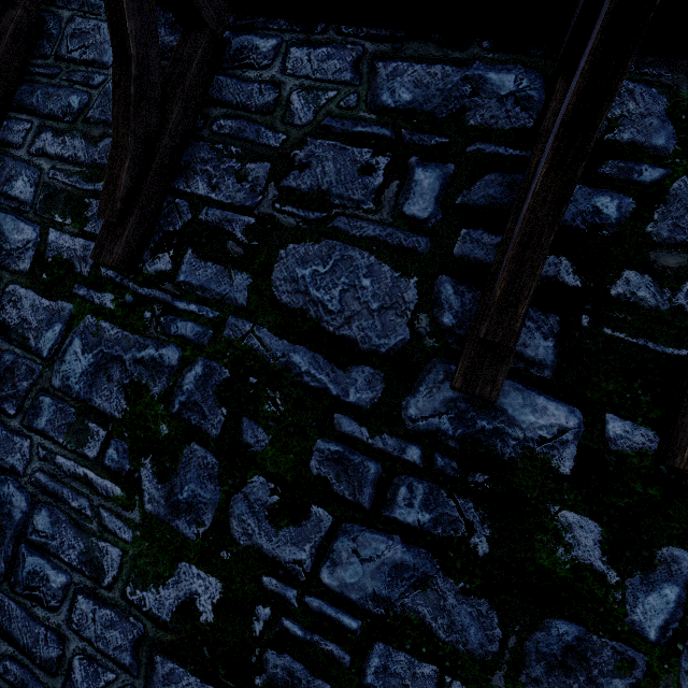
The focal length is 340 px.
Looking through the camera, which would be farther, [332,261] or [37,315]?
[37,315]

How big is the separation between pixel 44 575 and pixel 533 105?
3.81 metres

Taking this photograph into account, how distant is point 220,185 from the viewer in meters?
2.14

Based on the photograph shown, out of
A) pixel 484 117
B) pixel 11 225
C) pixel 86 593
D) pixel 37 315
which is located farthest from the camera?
pixel 11 225

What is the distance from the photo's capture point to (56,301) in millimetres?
2305

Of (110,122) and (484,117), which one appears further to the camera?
(110,122)

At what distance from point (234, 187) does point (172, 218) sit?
0.46 meters

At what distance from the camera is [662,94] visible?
165cm

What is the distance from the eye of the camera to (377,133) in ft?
6.39

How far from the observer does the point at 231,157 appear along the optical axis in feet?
7.04

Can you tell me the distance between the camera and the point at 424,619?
158cm

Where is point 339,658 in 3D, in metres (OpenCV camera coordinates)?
(-0.02, 1.50, 1.64)

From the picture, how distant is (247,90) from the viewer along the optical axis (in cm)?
219

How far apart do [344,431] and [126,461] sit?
4.38ft

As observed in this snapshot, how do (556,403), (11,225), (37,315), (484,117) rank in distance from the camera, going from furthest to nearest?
(11,225) → (37,315) → (484,117) → (556,403)

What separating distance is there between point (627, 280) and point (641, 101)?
0.89 metres

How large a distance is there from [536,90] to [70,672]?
4.05m

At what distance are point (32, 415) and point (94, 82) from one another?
238 cm

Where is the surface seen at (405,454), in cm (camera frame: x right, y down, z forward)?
(30, 54, 169)

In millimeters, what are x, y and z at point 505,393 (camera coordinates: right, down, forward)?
(766, 237, 1629)

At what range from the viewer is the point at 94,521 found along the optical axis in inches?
79.7

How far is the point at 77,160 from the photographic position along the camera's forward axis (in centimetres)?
243

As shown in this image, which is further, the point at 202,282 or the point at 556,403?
the point at 202,282
